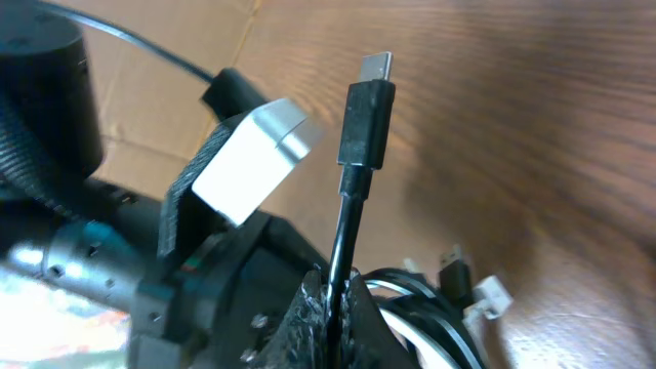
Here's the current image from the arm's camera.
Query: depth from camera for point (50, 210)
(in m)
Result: approximately 0.147 m
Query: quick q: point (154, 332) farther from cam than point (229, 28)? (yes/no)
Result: no
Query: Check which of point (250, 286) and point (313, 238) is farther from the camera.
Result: point (313, 238)
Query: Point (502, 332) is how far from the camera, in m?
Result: approximately 0.192 m
